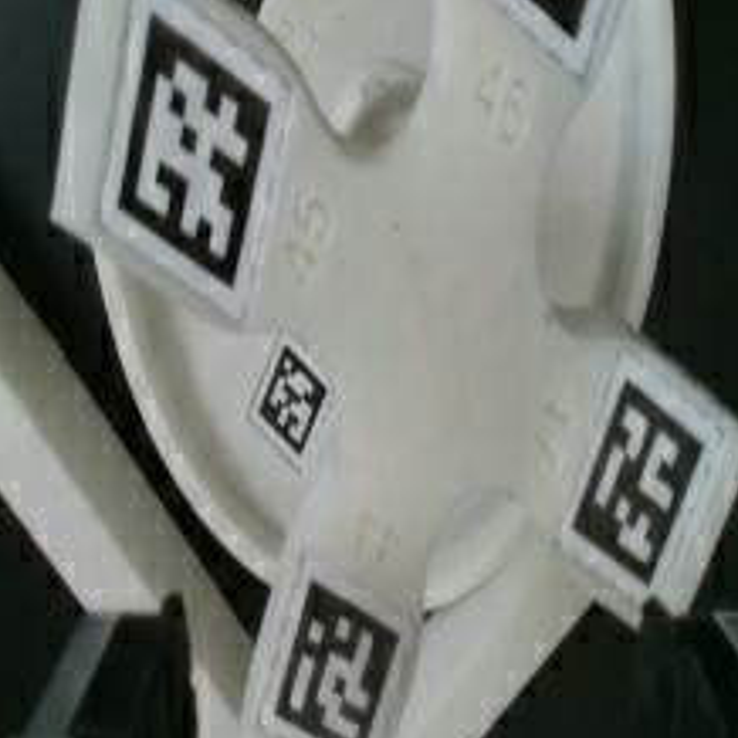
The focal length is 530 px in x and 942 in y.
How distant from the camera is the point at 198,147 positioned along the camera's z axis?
87 mm

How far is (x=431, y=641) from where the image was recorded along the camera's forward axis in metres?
0.230

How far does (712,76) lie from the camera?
0.653 feet

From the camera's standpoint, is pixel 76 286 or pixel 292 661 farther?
pixel 76 286

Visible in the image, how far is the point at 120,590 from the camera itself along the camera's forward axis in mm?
198

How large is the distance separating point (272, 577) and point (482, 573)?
0.085 m

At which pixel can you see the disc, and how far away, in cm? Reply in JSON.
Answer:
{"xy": [198, 367], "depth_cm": 20.8}

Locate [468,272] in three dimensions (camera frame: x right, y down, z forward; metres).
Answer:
(0.018, -0.010, 0.094)

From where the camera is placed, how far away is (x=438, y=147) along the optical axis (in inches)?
3.52

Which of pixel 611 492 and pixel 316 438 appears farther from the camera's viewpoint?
pixel 316 438

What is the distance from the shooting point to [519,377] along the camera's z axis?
9.9 cm

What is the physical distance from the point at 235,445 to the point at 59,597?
0.288 ft

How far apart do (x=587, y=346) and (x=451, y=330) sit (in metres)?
0.025

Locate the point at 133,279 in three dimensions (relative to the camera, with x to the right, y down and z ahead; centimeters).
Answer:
(-8.4, -1.8, 19.3)

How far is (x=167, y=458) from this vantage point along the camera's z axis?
7.91 inches

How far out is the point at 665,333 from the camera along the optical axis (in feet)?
0.708

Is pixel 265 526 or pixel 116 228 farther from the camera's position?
pixel 265 526

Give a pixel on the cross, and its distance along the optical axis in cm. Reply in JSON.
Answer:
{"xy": [435, 231], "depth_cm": 9.2}

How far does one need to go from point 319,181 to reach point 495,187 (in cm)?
3.0
